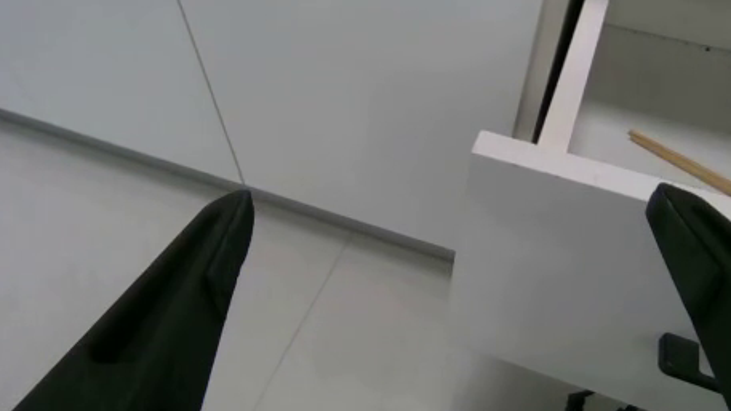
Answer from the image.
What's the distance from my viewpoint to point (472, 8), in inches? Roughly is fine. Tell me briefly.
Answer:
The photo places point (472, 8) at a depth of 18 inches.
The floor at (99, 183): how much farther than point (179, 285), in inches? Roughly is fine. Use a full sentence.
Answer:
The distance from the camera to the floor at (99, 183) minus the distance to point (179, 285) comes out to 36 inches.
Could you estimate how much farther point (699, 88) is from the camera than point (175, 259), in inches? Roughly is fine. Use a full sentence.
Answer:
Taking point (175, 259) as the reference, point (699, 88) is farther away by 17 inches.
Quick one: depth of point (565, 29), in inches? Roughly is fine. Tell me briefly.
Answer:
From the lens, point (565, 29) is about 17 inches away.
I'd like to know the distance between point (565, 29) and the floor at (99, 183). I need it in inches. Roughly is fine. Use a full sentence.
Answer:
The distance from point (565, 29) to the floor at (99, 183) is 34 inches.
Which is nearer in depth, point (392, 359) or point (213, 55)? Use a full sentence.
Answer:
Out of point (392, 359) and point (213, 55), closest to the camera is point (213, 55).
